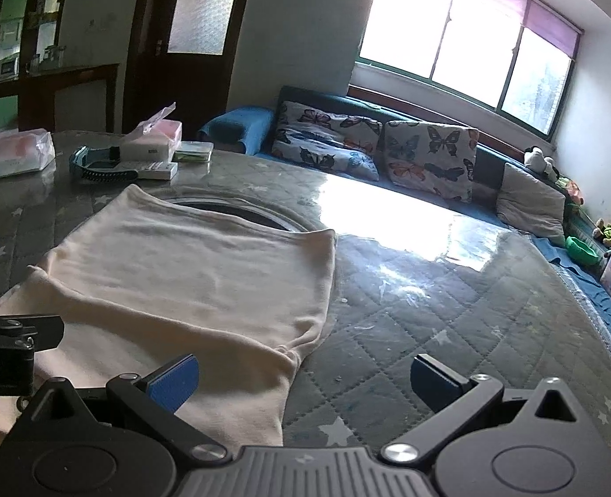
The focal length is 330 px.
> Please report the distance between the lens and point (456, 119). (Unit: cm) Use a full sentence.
The range from the camera to point (456, 119) is 248.2 cm.
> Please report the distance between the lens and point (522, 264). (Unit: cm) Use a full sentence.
The range from the camera to point (522, 264) is 50.7 cm.
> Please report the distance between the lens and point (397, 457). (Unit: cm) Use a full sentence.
The range from the camera to point (397, 457) is 5.0 cm.
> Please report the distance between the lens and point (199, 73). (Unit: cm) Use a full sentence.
The range from the camera to point (199, 73) is 216.0 cm.
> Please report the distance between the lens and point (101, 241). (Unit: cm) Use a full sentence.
The range from the camera to point (101, 241) is 30.8 cm.
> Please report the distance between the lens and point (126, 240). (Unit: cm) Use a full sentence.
The range from the camera to point (126, 240) is 32.0 cm.
